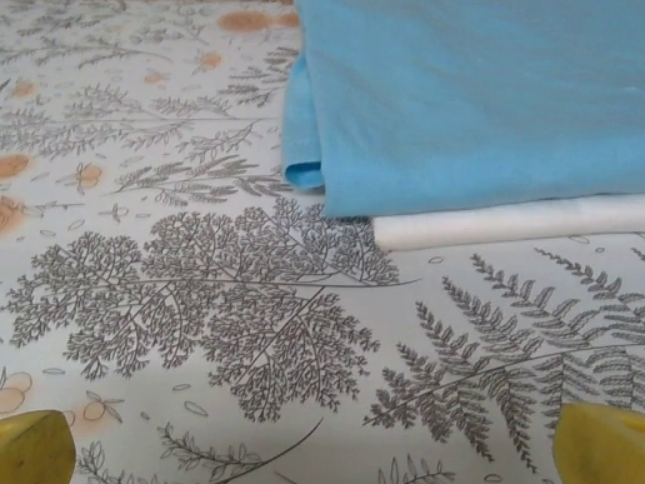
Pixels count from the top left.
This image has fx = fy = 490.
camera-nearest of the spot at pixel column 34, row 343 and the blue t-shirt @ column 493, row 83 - the spot at pixel column 34, row 343
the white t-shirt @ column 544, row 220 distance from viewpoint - 20.7 cm
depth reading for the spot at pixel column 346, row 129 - 20.1 cm
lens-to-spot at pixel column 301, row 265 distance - 20.3 cm
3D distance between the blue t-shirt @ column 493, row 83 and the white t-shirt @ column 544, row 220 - 7.5 cm
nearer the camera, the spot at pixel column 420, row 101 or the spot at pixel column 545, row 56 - the spot at pixel column 420, row 101
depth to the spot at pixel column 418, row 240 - 20.5 cm
